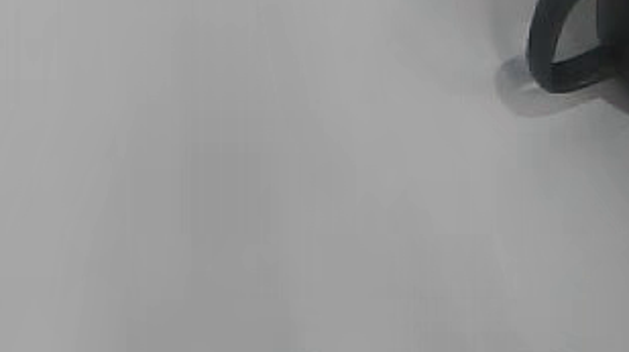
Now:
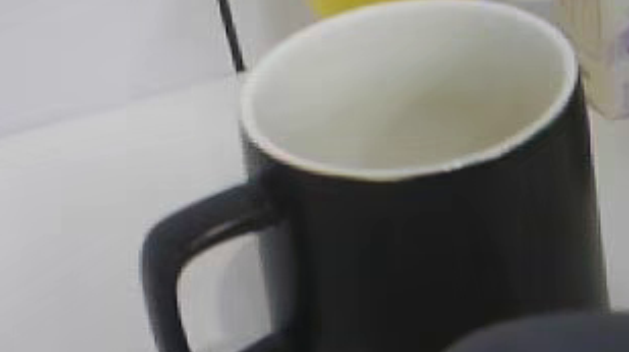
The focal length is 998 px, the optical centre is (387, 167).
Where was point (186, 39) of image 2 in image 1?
out of view
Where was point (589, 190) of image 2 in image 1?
out of view
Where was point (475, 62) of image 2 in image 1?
out of view
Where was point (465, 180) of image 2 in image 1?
out of view
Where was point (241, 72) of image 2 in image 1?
out of view
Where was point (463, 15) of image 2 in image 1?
out of view
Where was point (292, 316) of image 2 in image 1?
out of view
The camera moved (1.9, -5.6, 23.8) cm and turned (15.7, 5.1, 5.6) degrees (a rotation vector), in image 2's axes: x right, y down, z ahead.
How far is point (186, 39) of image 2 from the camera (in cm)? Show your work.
Same point in image 1: out of view, so can't triangulate
Depth by eye ≈ 41.9 cm
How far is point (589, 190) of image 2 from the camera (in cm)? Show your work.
Same point in image 1: out of view, so can't triangulate
Depth by eye ≈ 23.5 cm
